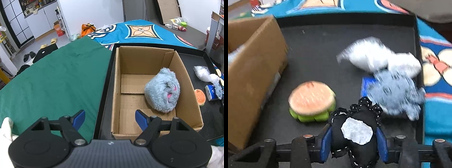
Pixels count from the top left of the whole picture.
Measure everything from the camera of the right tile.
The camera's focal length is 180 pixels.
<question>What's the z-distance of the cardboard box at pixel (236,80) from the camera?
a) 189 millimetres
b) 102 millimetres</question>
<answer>a)</answer>
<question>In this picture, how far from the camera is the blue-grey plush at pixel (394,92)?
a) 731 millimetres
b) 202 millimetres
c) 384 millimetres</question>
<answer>b)</answer>
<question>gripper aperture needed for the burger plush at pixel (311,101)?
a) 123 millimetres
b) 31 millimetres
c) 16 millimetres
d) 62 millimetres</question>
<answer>d)</answer>
